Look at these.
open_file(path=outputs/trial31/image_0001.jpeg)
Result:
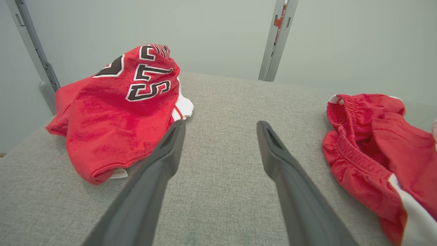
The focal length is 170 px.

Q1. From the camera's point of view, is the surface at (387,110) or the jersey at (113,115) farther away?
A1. surface at (387,110)

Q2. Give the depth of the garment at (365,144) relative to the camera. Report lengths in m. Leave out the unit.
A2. 0.244

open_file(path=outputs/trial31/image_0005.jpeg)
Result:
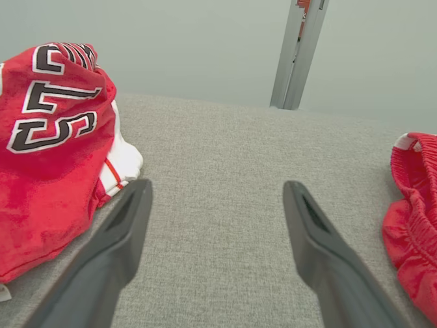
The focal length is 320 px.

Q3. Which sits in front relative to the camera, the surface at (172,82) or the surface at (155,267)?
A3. surface at (155,267)

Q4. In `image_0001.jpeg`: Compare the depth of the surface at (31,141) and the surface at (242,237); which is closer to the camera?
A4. surface at (242,237)

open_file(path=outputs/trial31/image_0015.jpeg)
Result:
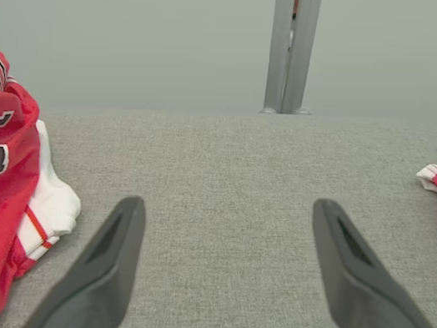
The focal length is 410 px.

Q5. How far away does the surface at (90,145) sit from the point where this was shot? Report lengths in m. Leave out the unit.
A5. 0.354

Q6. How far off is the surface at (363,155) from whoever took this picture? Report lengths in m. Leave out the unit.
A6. 0.359

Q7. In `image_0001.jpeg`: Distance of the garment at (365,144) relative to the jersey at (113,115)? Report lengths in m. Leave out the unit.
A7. 0.341

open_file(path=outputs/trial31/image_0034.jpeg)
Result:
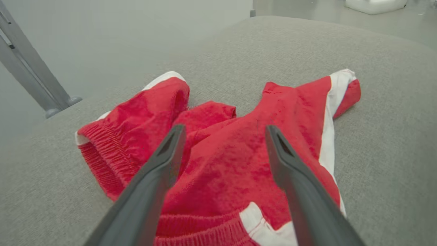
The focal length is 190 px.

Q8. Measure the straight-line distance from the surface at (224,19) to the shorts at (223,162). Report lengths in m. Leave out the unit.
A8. 0.904

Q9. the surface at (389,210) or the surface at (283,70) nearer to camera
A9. surface at (389,210)

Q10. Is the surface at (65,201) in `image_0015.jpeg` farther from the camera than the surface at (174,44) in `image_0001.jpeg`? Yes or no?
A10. no

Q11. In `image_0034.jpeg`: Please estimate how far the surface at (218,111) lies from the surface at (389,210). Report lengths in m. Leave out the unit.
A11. 0.175

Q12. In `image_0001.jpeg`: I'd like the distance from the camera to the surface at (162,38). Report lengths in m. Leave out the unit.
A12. 0.678

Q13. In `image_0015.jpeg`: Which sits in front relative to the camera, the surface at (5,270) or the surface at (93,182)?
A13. surface at (5,270)

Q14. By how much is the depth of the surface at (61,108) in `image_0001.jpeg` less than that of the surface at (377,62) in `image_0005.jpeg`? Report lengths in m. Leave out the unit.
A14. 0.517

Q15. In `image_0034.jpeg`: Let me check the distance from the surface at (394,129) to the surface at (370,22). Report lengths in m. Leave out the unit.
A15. 1.783

